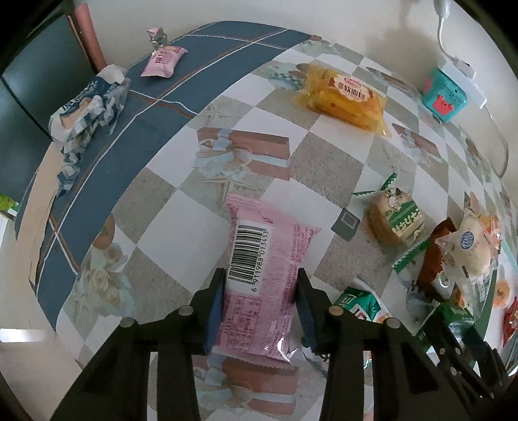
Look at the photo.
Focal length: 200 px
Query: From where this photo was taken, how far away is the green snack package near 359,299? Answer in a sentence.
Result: Its depth is about 11.2 centimeters.
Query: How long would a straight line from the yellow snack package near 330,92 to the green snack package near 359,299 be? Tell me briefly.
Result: Around 18.7 centimeters, point to point.
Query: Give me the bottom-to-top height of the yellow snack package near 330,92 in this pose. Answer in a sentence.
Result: It stands 4.5 centimeters high.
